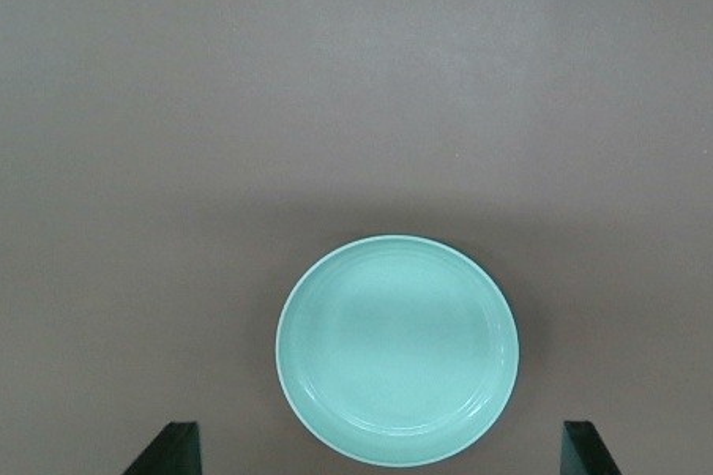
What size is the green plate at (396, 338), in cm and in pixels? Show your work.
Real size ~ 19.7 cm
Edges: (276, 351), (518, 351)
Apparent size = 518 - 276 = 242 px
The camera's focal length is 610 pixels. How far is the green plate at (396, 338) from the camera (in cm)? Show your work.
Depth = focal length * real size / apparent size = 610 * 19.7 / 242 = 49.7 cm
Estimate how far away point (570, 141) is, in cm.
49.5
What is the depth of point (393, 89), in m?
0.492
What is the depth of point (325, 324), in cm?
51.5
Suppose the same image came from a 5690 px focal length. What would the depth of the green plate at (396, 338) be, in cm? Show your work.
Depth = focal length * real size / apparent size = 5690 * 19.7 / 242 = 463.2 cm
